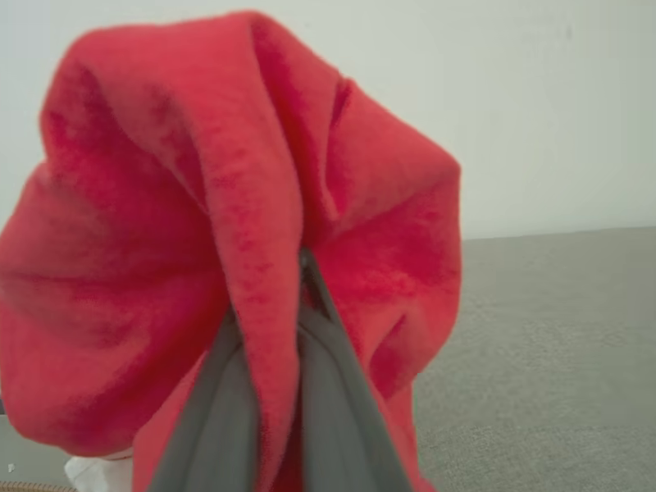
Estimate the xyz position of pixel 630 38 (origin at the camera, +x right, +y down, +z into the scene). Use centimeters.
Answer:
(34.1, -23.6, 50.1)

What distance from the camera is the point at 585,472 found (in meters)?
0.25

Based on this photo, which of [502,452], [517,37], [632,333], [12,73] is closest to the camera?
[502,452]

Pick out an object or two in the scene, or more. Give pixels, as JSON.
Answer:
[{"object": "red fabric", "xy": [227, 239]}]

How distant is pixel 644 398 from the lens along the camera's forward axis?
290mm

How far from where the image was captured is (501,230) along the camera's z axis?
0.60 m

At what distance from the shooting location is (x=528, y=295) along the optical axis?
40.0cm

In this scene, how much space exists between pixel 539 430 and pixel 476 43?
398mm

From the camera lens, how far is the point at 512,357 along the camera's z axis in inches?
12.92

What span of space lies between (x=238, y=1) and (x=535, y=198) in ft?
1.48

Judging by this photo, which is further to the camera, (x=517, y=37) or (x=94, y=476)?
(x=517, y=37)

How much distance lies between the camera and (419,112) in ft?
1.66

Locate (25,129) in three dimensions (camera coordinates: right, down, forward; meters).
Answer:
(-0.362, -0.142, 0.432)

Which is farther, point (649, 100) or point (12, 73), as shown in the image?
point (649, 100)

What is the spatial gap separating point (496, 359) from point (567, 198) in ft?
1.19

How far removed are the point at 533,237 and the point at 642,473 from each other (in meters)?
0.34

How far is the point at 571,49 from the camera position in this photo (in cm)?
49.8

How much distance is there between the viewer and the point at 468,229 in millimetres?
591
